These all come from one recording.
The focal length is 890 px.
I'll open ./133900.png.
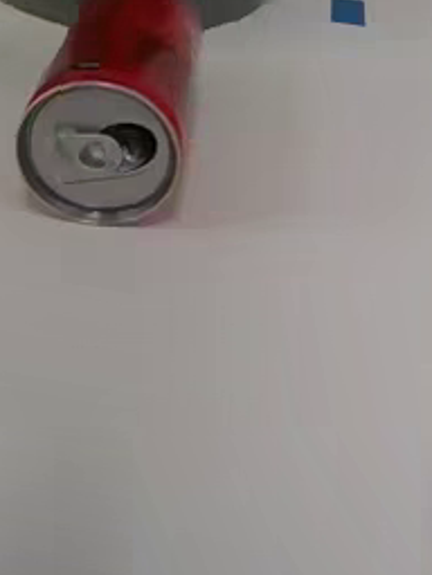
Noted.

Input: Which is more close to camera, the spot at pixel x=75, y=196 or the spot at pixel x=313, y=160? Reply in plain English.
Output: Between the spot at pixel x=75, y=196 and the spot at pixel x=313, y=160, the one that comes first in depth is the spot at pixel x=75, y=196.
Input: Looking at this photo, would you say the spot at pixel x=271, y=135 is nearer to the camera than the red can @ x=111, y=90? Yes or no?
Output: No
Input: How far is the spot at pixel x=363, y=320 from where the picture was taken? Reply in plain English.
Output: The estimated depth of the spot at pixel x=363, y=320 from the camera is 27.2 cm.
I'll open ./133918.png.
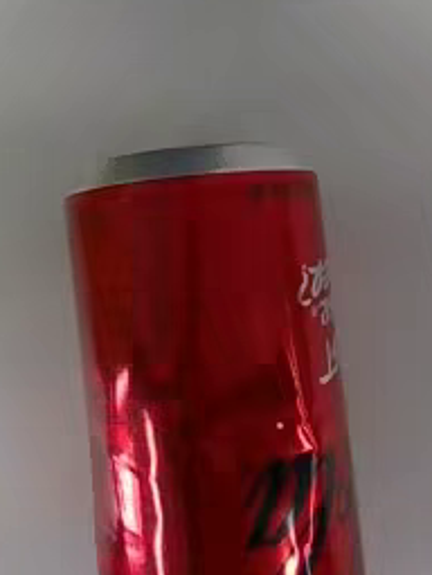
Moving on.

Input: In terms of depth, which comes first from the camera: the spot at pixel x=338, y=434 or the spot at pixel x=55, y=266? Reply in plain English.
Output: Between the spot at pixel x=338, y=434 and the spot at pixel x=55, y=266, the one closer to the camera is the spot at pixel x=338, y=434.
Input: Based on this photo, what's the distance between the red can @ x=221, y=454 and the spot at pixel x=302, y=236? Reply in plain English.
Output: The distance from the red can @ x=221, y=454 to the spot at pixel x=302, y=236 is 4.2 cm.
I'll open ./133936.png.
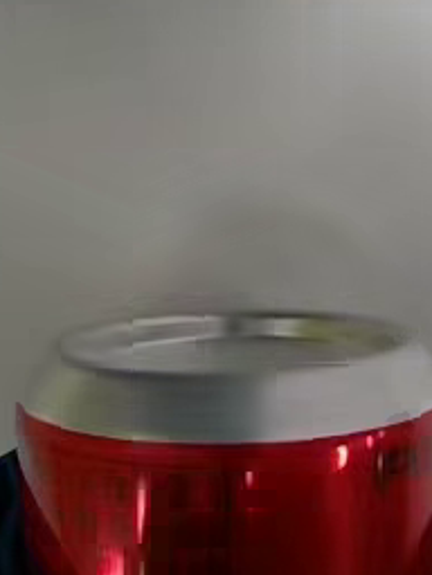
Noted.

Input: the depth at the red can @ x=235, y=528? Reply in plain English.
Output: The z-distance from the camera to the red can @ x=235, y=528 is 9.7 cm.
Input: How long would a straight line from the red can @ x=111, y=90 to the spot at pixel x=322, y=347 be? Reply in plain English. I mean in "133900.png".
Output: The segment joining the red can @ x=111, y=90 and the spot at pixel x=322, y=347 has a length of 9.9 cm.
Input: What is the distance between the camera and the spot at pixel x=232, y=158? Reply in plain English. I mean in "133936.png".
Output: The spot at pixel x=232, y=158 has a depth from the camera of 13.9 cm.
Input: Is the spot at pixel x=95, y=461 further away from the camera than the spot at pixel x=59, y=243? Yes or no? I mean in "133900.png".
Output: No
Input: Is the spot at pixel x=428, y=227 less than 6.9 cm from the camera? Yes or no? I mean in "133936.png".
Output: No
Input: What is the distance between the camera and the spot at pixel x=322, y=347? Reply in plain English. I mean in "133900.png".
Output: The estimated depth of the spot at pixel x=322, y=347 from the camera is 26.1 cm.
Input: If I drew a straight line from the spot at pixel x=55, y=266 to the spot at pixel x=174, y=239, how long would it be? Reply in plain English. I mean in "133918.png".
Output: A straight line from the spot at pixel x=55, y=266 to the spot at pixel x=174, y=239 would be 6.5 cm long.
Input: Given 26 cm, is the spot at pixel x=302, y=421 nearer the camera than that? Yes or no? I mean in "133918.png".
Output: Yes
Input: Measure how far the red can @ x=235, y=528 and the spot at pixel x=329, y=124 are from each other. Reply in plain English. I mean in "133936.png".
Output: The spot at pixel x=329, y=124 lies at a distance from the red can @ x=235, y=528 of about 6.7 cm.
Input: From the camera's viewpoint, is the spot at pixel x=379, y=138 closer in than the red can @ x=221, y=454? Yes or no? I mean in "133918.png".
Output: No
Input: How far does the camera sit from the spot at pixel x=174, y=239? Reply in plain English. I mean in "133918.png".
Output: From the lens, the spot at pixel x=174, y=239 is about 16.0 cm away.
